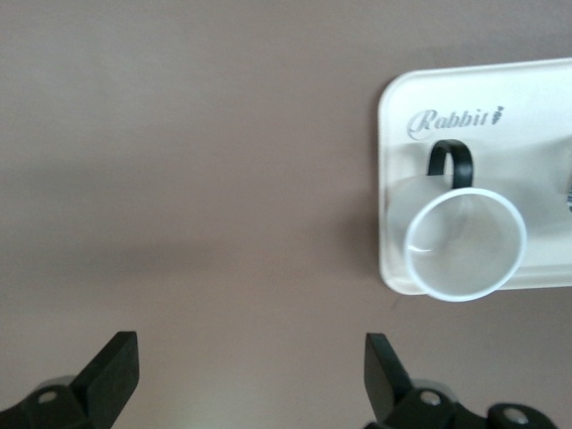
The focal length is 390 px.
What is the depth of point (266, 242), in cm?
39.9
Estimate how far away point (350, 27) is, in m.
0.340
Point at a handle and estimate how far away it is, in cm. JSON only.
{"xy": [463, 162], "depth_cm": 29.3}
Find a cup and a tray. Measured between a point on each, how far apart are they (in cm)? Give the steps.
Cup: at (458, 234), depth ≈ 38.1 cm
Tray: at (520, 115), depth ≈ 35.1 cm
Difference across the image ≈ 12.0 cm
Depth difference = 38.1 − 35.1 = 3.0 cm
Straight-line distance = √(difference across the image² + depth difference²) = √(12.0² + 3.0²) = 12.4 cm
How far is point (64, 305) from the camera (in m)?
0.430
